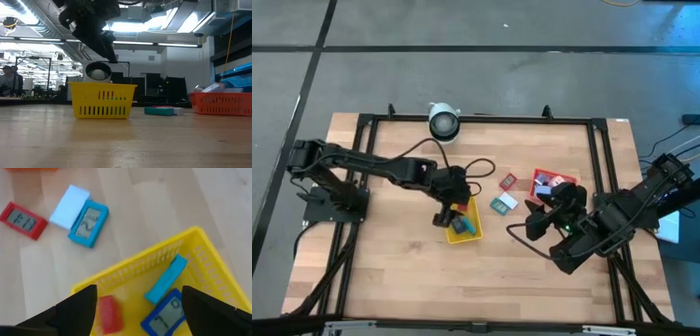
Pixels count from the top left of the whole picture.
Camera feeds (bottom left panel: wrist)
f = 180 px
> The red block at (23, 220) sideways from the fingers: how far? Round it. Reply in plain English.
From here, 16 cm left.
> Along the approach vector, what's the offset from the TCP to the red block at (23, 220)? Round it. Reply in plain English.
Something like 16 cm.
